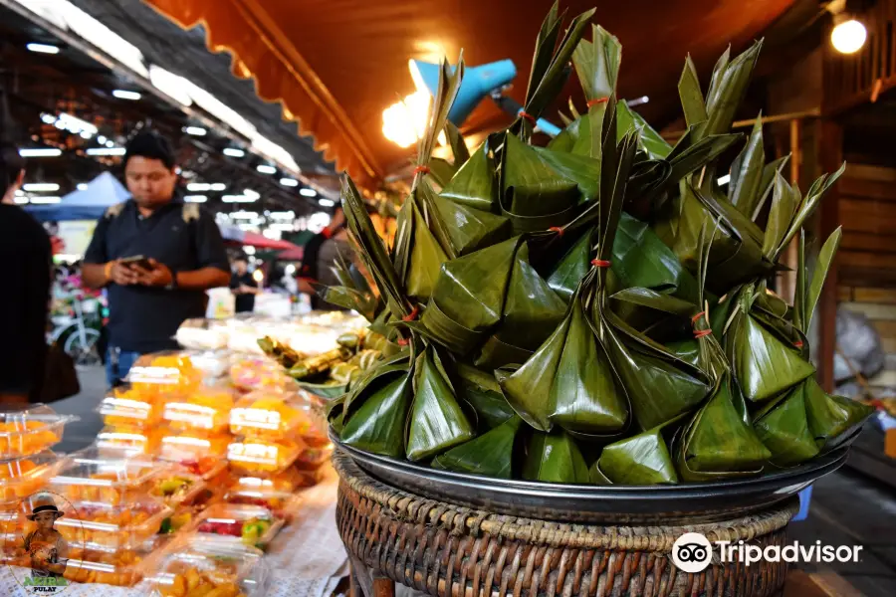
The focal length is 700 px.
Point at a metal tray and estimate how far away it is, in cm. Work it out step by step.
Position in the image: (596, 497)
Edge pixels: (337, 454), (835, 470)
Apparent size = √((835 − 337)² + (470 − 454)²) = 498 px
Real size ≈ 44.9 cm
Distance from the camera = focal length × real size / apparent size = 700 × 44.9 / 498 = 63.1 cm
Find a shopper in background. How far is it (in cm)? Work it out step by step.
Position in the image: (152, 257)
Edge pixels: (120, 378), (162, 137)
Apparent size = √((162 − 120)² + (378 − 137)²) = 245 px
Real size ≈ 80.7 cm
Distance from the camera = focal length × real size / apparent size = 700 × 80.7 / 245 = 230.6 cm
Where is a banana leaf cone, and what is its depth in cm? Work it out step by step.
Position in the image: (568, 382)
Edge pixels: (545, 341), (599, 435)
Apparent size = √((599 − 545)² + (435 − 341)²) = 108 px
Real size ≈ 10.3 cm
Distance from the camera = focal length × real size / apparent size = 700 × 10.3 / 108 = 66.8 cm
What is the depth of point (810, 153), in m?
3.040
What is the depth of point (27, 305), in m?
2.181
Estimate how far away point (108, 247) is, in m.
2.354
